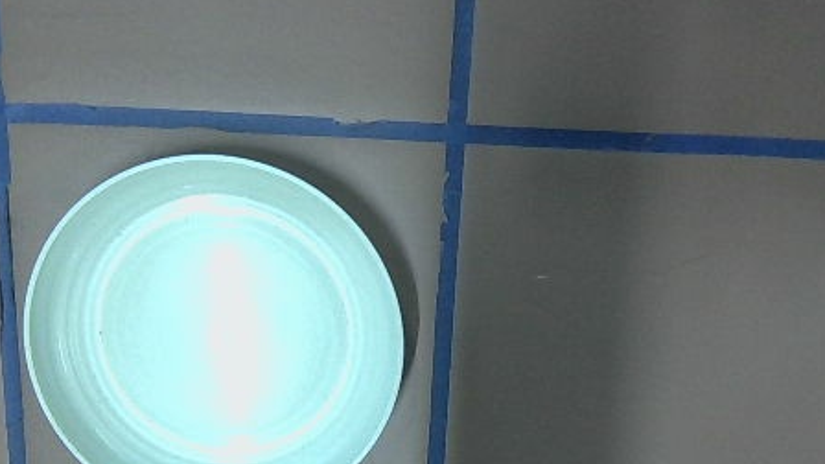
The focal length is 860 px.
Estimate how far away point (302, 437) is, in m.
0.475
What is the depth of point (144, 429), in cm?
47.5
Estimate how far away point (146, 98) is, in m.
0.441
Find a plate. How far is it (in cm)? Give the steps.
Location: (214, 339)
Edge pixels: (27, 307), (402, 362)
Size in the image = sqrt((402 - 27)^2 + (362 - 307)^2) = 379 px
Actual size ≈ 19.8 cm
Depth = focal length * actual size / size in the image = 860 * 19.8 / 379 = 44.9 cm
